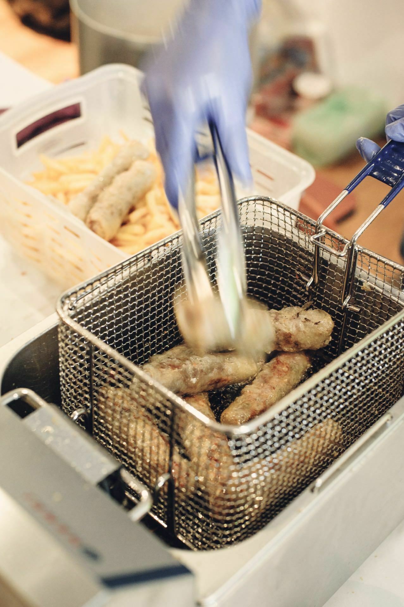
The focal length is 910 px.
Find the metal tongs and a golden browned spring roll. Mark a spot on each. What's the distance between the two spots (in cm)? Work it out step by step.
Metal tongs: pixel (231, 275), depth ≈ 61.9 cm
Golden browned spring roll: pixel (256, 327), depth ≈ 67.5 cm
Difference across the image ≈ 4.2 cm
Depth difference = 67.5 − 61.9 = 5.6 cm
Straight-line distance = √(difference across the image² + depth difference²) = √(4.2² + 5.6²) = 7.0 cm
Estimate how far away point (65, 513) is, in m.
0.518
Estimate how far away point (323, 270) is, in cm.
73.7
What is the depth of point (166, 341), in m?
0.751
